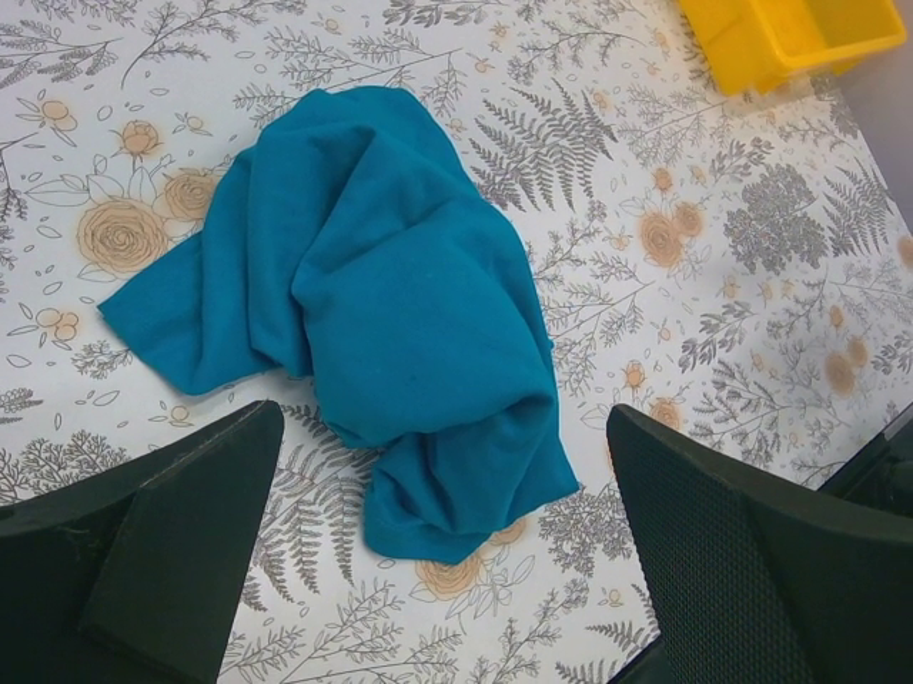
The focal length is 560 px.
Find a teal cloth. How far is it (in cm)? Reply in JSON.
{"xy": [350, 262], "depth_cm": 26.3}
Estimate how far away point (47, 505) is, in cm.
7.9
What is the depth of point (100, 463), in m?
0.25
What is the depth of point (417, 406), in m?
0.24
